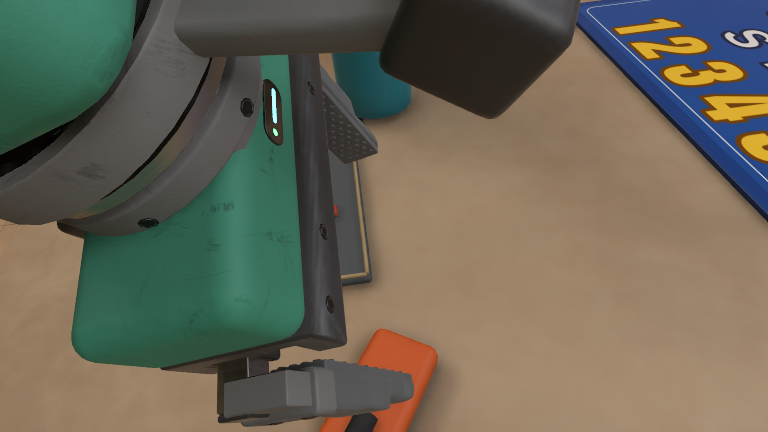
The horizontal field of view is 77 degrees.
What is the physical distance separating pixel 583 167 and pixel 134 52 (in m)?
0.53

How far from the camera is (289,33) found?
7.9cm

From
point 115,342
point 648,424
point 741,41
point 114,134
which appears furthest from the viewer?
point 741,41

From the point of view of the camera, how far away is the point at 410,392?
19.8 cm

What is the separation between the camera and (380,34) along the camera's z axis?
3.04 inches

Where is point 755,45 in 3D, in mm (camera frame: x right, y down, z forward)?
(518, -238, 674)

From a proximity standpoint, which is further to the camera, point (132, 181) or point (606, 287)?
point (606, 287)

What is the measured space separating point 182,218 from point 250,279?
2.1cm

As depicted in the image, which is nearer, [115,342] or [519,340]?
[115,342]

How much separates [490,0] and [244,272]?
6.6 centimetres

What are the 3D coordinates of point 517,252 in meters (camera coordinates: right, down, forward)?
(0.125, 0.034, 0.455)

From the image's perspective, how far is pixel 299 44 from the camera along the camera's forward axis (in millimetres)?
81

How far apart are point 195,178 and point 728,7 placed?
3.088 feet

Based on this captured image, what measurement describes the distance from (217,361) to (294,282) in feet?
0.12

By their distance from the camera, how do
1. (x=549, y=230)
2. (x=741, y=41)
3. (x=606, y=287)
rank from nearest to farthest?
(x=606, y=287), (x=549, y=230), (x=741, y=41)

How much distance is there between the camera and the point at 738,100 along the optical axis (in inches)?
23.04

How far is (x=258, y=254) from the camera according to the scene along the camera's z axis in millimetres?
101

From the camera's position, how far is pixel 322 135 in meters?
0.15

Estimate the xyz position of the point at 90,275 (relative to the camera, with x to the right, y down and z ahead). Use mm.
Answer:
(-66, 13, 108)

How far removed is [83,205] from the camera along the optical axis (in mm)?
87

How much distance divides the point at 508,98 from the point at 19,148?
81 millimetres

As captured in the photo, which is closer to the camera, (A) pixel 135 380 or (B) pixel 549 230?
(A) pixel 135 380

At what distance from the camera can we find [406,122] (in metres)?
0.62
